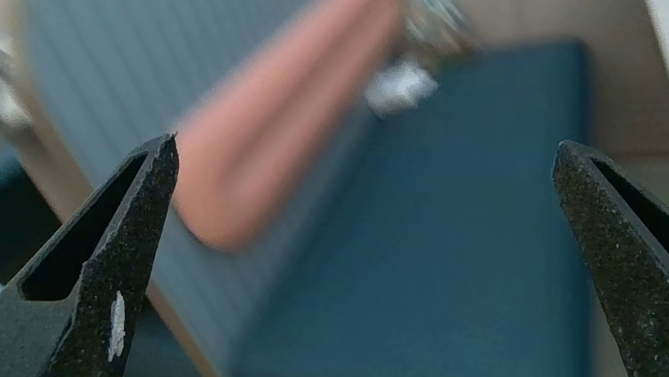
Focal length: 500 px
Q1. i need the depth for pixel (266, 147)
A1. About 0.802 metres

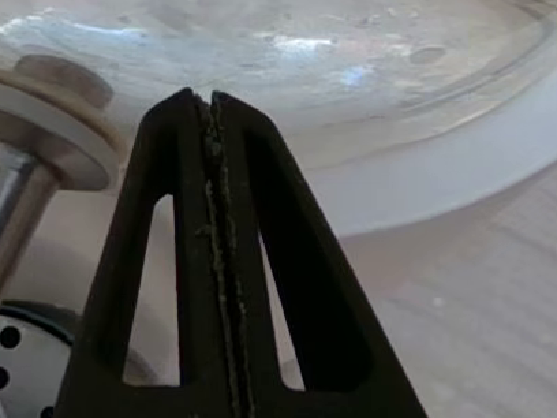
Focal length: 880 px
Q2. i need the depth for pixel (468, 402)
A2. About 0.353 metres

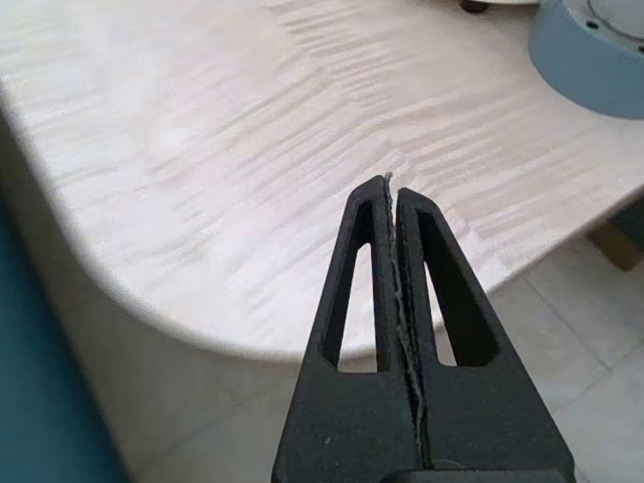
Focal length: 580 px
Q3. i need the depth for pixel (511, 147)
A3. About 0.357 metres

